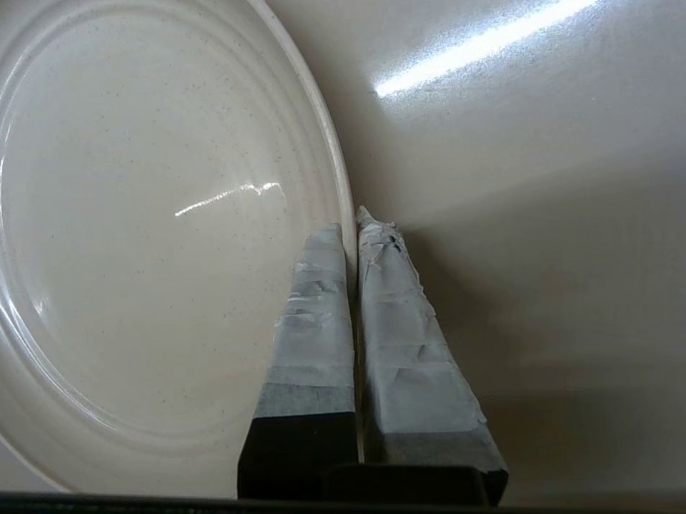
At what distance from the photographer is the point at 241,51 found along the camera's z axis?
0.471 ft

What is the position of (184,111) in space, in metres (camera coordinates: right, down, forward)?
(-0.055, -0.050, 0.156)

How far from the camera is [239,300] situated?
16.4cm

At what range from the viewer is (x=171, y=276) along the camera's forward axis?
6.77 inches

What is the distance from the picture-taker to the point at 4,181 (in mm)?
188

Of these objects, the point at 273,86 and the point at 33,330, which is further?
the point at 33,330

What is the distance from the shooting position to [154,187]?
166 millimetres

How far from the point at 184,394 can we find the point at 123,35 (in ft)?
0.449

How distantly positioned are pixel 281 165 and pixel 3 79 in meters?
0.127

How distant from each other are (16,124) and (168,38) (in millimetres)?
82

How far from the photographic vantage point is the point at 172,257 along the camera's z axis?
0.558 feet

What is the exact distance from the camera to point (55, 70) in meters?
0.170

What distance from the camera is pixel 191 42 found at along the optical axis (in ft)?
0.491

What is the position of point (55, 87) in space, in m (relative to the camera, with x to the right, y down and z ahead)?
(-0.112, -0.066, 0.172)

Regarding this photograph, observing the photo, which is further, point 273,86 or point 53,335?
point 53,335

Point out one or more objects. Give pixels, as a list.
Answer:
- bench (568, 215)

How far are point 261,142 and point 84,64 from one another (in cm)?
8.0
